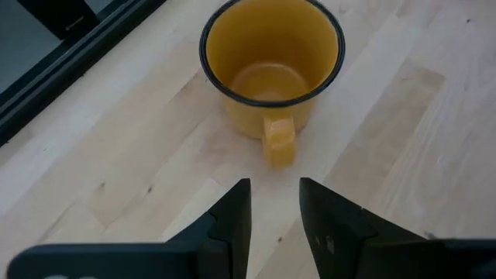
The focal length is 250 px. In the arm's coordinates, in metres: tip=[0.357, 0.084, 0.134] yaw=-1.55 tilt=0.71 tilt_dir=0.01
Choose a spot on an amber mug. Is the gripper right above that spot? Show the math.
Amber mug: at (271, 62)
Spot straight below the gripper: (260, 214)
Offset right in the image ≈ 0.014 m
Offset up in the image ≈ 0.165 m
Image right, in the arm's axes = (cos(yaw), sin(yaw)) = (cos(-1.55), sin(-1.55)) = (0.021, -1.000)
Image up, in the arm's axes = (-sin(yaw), cos(yaw)) = (1.000, 0.021)
Move = offset right · image right + offset up · image up = 0.014 · (0.021, -1.000) + 0.165 · (1.000, 0.021) = (0.165, -0.011) m
New position = tip + move = (0.357, 0.084) + (0.165, -0.011) = (0.522, 0.073) m
Length of the move = √(0.165² + (-0.011)²) = 0.165 m
Lined up (within 0.02 m)? 0.165 ≥ 0.02, so no
